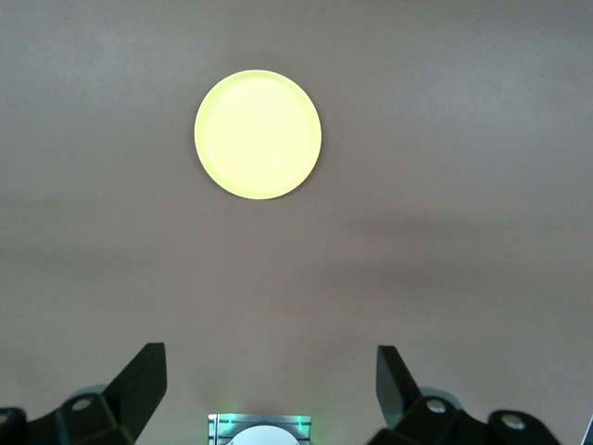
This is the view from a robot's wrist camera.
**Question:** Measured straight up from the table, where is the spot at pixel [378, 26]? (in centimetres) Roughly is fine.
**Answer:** approximately 0 cm

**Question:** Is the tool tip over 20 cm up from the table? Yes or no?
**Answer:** yes

